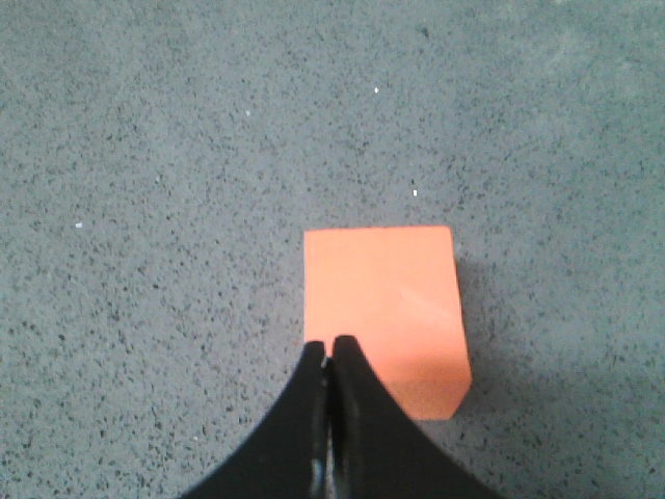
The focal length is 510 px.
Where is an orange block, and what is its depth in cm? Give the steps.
Pixel: (379, 283)
Edge pixels: (304, 326), (461, 321)
Apparent size = sqrt((461 - 304)^2 + (326 - 321)^2) = 157 px
Physical size ≈ 5.7 cm
Distance = focal length * physical size / apparent size = 510 * 5.7 / 157 = 18.5 cm
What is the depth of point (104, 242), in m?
0.284
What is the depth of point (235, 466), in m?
0.068
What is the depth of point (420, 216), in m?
0.284
